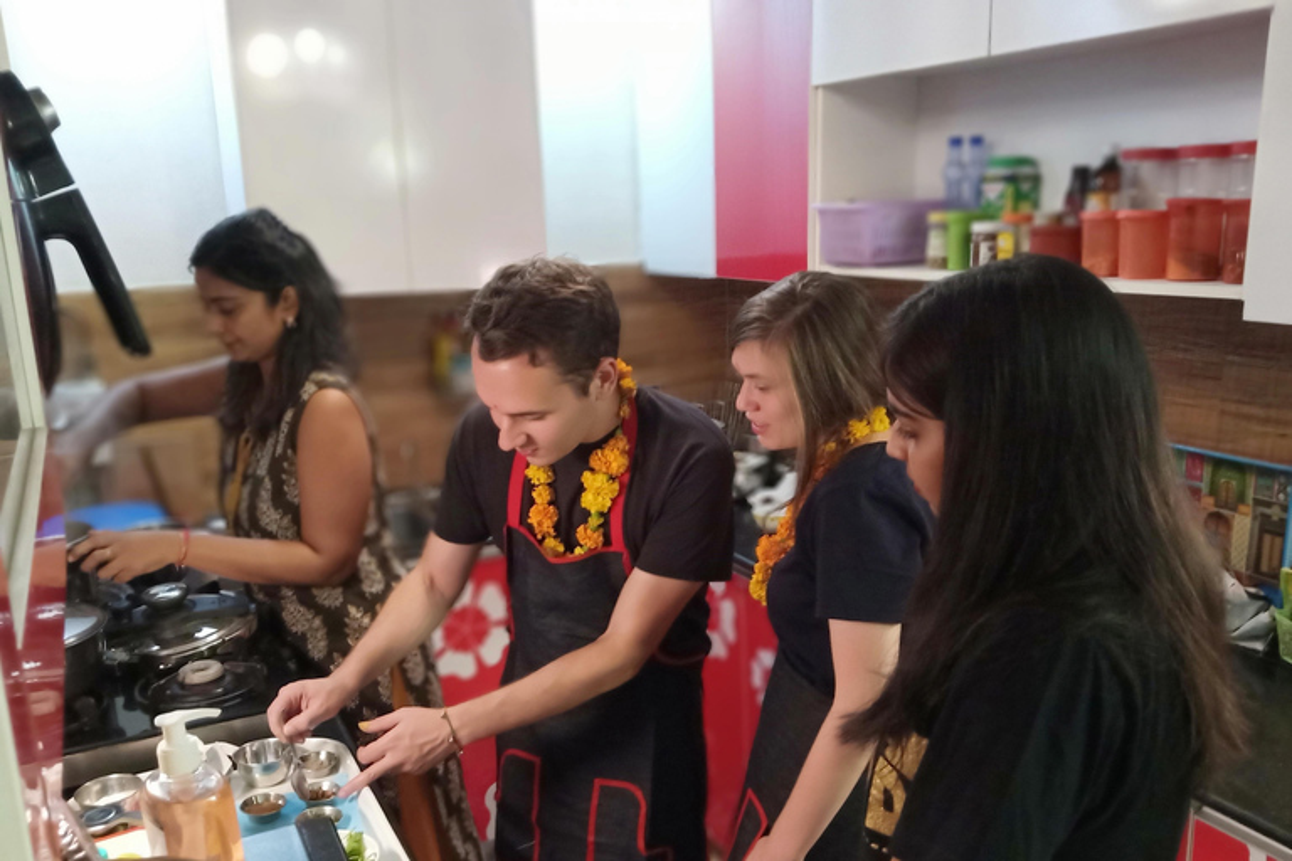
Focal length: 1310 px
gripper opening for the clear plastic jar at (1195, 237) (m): 0.09
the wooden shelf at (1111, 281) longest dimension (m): 0.75
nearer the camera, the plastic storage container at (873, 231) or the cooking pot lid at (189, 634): cooking pot lid
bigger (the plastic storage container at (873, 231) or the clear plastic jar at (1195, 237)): plastic storage container
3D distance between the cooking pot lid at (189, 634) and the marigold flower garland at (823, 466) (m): 1.04
